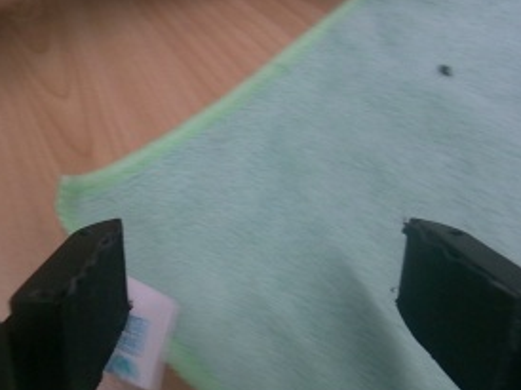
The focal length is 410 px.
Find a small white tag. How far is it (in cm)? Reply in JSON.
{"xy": [137, 358], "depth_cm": 12.6}
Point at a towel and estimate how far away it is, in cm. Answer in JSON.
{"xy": [436, 111], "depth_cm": 16.1}
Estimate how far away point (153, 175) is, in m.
0.164
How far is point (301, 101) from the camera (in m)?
0.172
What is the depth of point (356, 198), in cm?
14.7
